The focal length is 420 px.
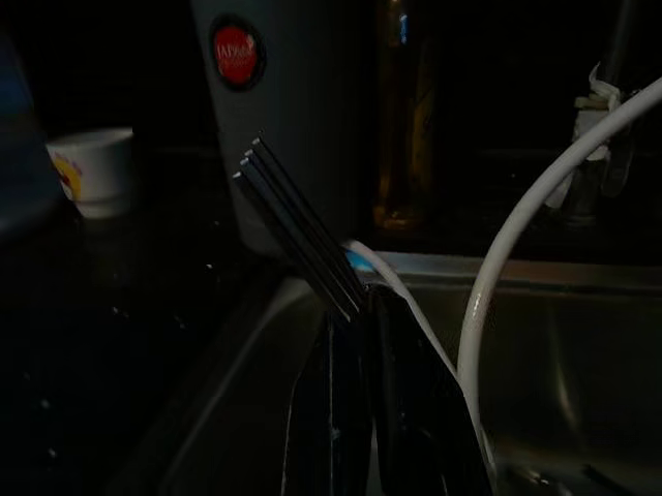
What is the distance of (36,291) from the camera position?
0.324m

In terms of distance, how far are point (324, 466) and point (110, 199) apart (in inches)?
17.85

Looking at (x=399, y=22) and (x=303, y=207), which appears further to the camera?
(x=399, y=22)

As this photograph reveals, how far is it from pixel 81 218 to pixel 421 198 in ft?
1.187

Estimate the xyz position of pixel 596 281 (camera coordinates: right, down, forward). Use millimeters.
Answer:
(205, 33, 320)

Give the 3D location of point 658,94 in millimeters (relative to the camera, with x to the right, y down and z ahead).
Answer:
(162, -71, 205)

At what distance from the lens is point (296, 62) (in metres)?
0.277

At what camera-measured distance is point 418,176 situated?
35.6 cm

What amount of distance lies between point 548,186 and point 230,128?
0.721 feet

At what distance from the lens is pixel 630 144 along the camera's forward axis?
0.937ft

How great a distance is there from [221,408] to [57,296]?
0.544ft

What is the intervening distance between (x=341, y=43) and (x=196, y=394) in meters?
0.245

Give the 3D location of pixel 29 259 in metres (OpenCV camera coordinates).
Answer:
(-0.272, 0.019, 0.374)

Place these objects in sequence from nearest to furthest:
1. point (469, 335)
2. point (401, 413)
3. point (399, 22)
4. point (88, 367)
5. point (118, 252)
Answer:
point (401, 413)
point (469, 335)
point (88, 367)
point (399, 22)
point (118, 252)

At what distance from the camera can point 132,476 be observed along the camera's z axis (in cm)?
18.8

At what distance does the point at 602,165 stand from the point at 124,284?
14.57 inches

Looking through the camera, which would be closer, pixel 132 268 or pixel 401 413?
pixel 401 413

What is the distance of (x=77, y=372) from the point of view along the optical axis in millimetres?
238

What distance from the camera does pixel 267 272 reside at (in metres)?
0.346

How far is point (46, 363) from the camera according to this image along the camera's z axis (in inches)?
9.75

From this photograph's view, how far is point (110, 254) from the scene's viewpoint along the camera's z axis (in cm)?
37.2

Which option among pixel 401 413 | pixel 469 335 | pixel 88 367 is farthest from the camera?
pixel 88 367

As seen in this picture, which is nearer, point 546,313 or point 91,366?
point 91,366
